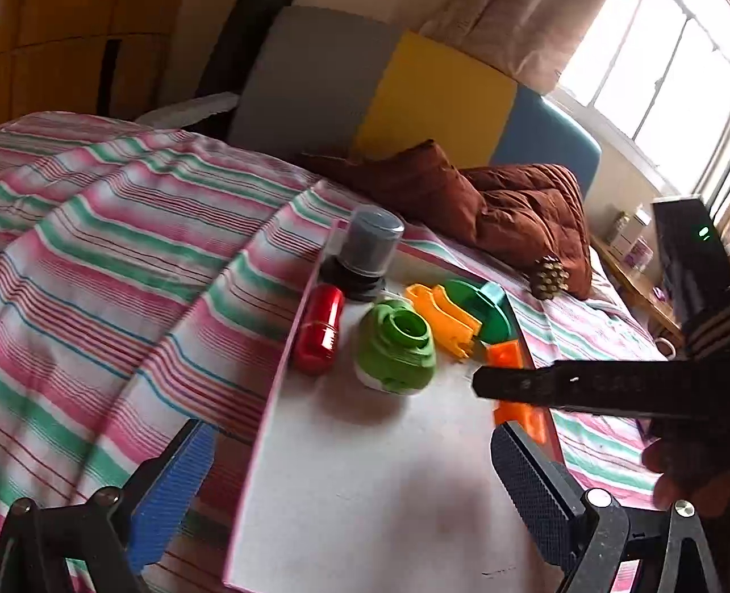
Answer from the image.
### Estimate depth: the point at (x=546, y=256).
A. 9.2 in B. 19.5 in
B. 19.5 in

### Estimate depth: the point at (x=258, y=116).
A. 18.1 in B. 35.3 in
B. 35.3 in

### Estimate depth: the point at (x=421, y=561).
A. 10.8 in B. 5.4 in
B. 5.4 in

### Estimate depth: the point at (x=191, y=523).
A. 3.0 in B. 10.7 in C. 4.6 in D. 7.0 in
C. 4.6 in

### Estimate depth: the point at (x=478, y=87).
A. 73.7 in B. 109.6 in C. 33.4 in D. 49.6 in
C. 33.4 in

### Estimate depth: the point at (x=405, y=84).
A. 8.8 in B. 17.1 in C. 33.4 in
C. 33.4 in

